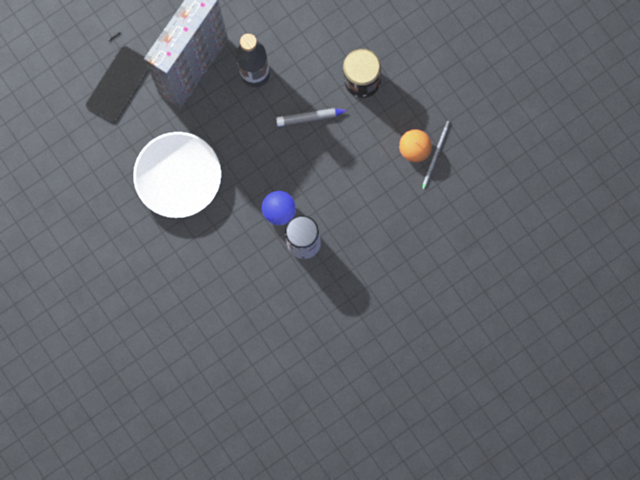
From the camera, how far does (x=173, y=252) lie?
4.109 m

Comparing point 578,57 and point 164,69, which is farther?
point 578,57

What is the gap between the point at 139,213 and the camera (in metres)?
4.125

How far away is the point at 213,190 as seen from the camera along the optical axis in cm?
409.7

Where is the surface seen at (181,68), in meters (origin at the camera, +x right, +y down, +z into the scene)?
(-0.268, -0.332, 3.977)

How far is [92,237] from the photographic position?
411.9cm

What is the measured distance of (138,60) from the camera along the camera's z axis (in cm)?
417.6

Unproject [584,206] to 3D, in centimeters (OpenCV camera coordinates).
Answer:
(52.8, -6.7, 410.2)

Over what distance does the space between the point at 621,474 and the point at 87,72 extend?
1339mm

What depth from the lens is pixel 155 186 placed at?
4.128m

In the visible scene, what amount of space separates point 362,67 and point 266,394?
672 mm

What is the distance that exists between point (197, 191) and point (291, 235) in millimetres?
254

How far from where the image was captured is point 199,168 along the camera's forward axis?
4134 millimetres

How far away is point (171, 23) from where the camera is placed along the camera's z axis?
12.839 feet

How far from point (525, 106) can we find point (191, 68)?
26.68 inches

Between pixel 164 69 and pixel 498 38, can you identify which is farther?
pixel 498 38
